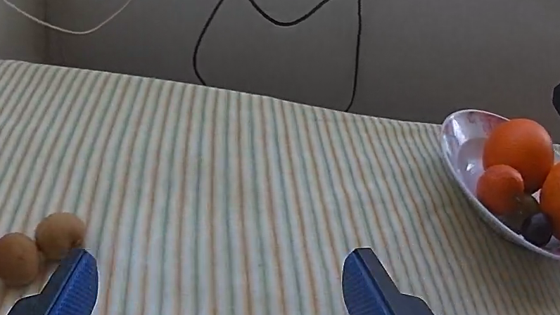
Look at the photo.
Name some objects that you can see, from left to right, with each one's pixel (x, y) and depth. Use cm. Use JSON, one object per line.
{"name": "brown round fruit", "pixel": [58, 234], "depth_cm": 20.9}
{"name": "large orange fruit", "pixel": [525, 145], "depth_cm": 27.7}
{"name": "dark purple fruit", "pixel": [537, 230], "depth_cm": 24.1}

